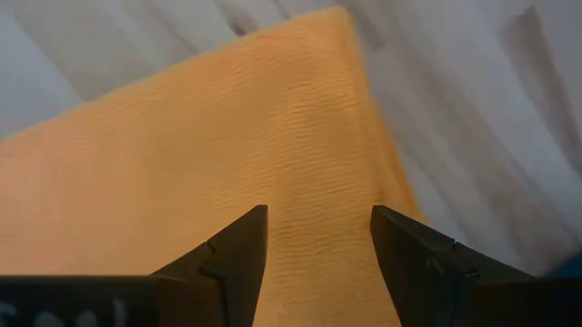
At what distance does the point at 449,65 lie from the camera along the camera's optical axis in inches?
5.56

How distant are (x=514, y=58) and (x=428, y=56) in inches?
1.65

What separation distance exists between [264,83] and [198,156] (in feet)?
0.151

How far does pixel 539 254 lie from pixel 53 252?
0.252 m

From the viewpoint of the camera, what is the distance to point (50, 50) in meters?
0.136

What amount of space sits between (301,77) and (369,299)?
0.112m

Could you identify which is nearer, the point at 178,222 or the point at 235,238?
the point at 235,238

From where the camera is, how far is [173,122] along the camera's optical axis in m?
0.137

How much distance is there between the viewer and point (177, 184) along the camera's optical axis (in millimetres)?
140

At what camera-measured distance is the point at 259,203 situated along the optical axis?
13.9 cm

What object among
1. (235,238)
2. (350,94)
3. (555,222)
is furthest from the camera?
(555,222)

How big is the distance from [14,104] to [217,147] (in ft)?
0.329

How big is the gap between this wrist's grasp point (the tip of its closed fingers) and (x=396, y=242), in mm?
32

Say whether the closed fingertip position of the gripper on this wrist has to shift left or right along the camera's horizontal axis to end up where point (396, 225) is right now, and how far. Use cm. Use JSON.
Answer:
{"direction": "right", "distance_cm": 2.0}

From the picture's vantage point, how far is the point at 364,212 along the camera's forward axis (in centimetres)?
13.9

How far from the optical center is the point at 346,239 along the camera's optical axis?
0.461 ft

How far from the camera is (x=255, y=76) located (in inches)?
5.27

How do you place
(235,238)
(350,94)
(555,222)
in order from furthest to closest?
(555,222) > (350,94) > (235,238)

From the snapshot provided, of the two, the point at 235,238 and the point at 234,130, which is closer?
the point at 235,238

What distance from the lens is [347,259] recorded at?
14.2 centimetres

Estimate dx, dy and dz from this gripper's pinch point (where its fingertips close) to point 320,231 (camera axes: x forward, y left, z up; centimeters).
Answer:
(3.0, -0.3, -1.3)

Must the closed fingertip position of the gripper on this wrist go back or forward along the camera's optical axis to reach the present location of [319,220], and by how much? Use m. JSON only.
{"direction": "forward", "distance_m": 0.029}

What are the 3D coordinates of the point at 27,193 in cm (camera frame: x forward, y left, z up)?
(14.0, 12.7, -1.3)

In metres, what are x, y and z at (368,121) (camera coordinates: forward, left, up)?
(0.137, -0.036, 0.020)

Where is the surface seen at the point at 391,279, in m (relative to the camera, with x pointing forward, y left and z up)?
(0.089, -0.030, -0.035)

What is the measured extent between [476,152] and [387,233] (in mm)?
90
